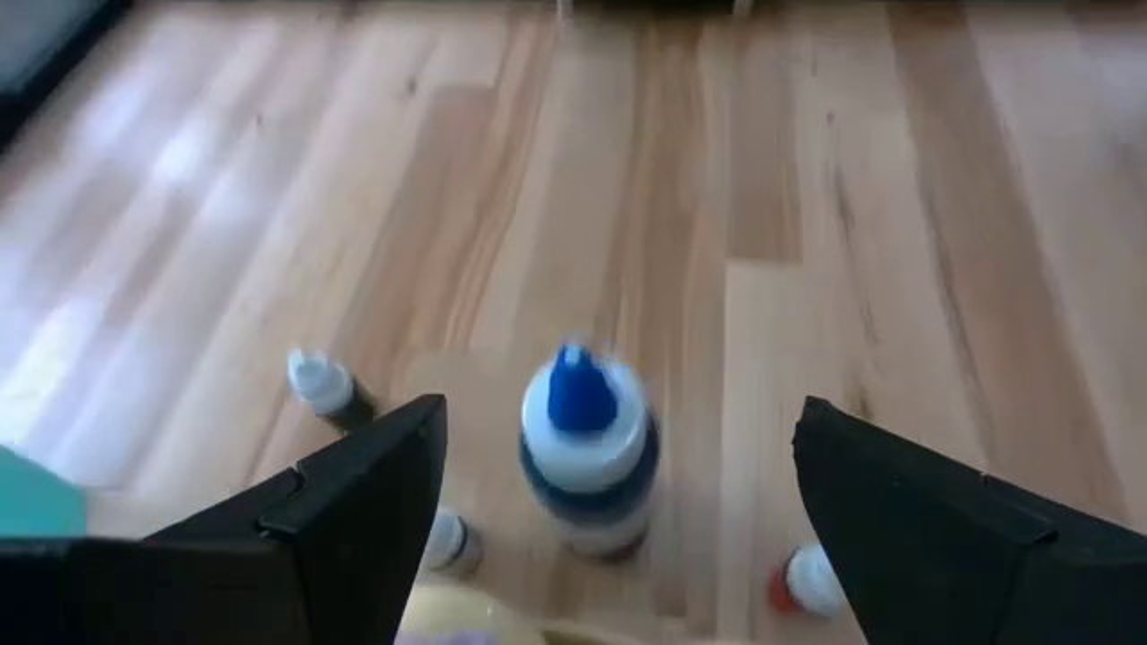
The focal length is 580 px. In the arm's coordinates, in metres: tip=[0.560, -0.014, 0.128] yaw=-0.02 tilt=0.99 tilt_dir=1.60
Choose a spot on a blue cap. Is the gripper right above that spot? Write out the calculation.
Blue cap: at (583, 400)
Where the gripper would land: (632, 474)
Error right in the image ≈ -0.009 m
Error up in the image ≈ 0.007 m
Image right, in the arm's axes = (cos(yaw), sin(yaw)) = (cos(-0.02), sin(-0.02)) = (1.000, -0.020)
Image up, in the arm's axes = (-sin(yaw), cos(yaw)) = (0.020, 1.000)
Move = error right × image right + error up × image up = -0.009 × (1.000, -0.020) + 0.007 × (0.020, 1.000) = (-0.009, 0.007) m
Goal = tip + move = (0.560, -0.014) + (-0.009, 0.007) = (0.551, -0.007) m
Length of the move = √((-0.009)² + 0.007²) = 0.011 m
Lined up (within 0.02 m)? 0.011 < 0.02, so yes
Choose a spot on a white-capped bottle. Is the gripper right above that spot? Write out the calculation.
White-capped bottle: at (592, 441)
Where the gripper would land: (632, 474)
Error right in the image ≈ -0.008 m
Error up in the image ≈ 0.003 m
Image right, in the arm's axes = (cos(yaw), sin(yaw)) = (cos(-0.02), sin(-0.02)) = (1.000, -0.020)
Image up, in the arm's axes = (-sin(yaw), cos(yaw)) = (0.020, 1.000)
Move = error right × image right + error up × image up = -0.008 × (1.000, -0.020) + 0.003 × (0.020, 1.000) = (-0.008, 0.003) m
Goal = tip + move = (0.560, -0.014) + (-0.008, 0.003) = (0.552, -0.011) m
Length of the move = √((-0.008)² + 0.003²) = 0.009 m
Lined up (within 0.02 m)? 0.009 < 0.02, so yes
